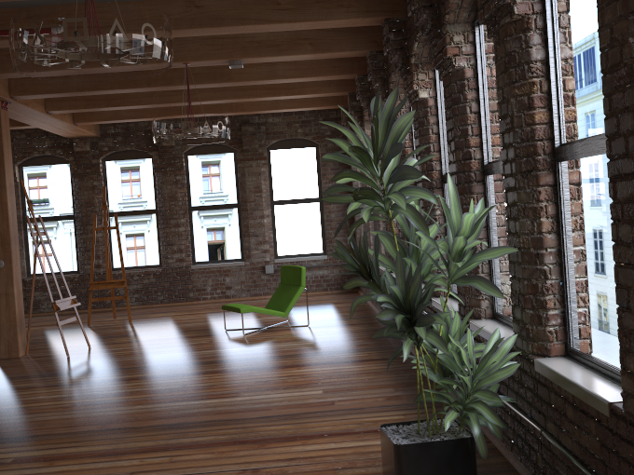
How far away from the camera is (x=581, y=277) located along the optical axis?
152 inches

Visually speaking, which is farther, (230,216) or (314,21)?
(230,216)

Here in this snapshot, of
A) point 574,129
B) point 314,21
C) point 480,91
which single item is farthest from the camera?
point 314,21

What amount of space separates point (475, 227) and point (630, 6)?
148cm

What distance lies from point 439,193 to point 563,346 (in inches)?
120

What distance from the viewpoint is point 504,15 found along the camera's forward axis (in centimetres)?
422

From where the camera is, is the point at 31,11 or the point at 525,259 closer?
the point at 31,11

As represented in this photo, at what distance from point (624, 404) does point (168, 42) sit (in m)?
2.72

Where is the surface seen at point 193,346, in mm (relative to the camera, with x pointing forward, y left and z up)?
(9894, 1472, -1294)

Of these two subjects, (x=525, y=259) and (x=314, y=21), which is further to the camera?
(x=314, y=21)

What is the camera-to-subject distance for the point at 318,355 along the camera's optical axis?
8.62m

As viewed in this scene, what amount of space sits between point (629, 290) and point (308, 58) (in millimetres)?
6299

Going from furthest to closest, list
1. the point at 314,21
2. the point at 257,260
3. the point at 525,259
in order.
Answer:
the point at 257,260, the point at 314,21, the point at 525,259

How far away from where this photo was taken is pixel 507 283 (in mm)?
5202

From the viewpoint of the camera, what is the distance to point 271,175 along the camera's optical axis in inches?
591

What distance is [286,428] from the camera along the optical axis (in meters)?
5.79

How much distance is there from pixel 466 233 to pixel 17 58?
232 centimetres

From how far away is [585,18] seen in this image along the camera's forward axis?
3629 millimetres

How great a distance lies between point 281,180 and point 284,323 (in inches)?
171

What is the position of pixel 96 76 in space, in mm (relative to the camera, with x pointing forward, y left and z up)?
(4622, 1232, 899)

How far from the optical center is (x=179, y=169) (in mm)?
14765

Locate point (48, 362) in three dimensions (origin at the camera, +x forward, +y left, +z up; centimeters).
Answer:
(944, 304, -142)

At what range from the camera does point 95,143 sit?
1465 centimetres
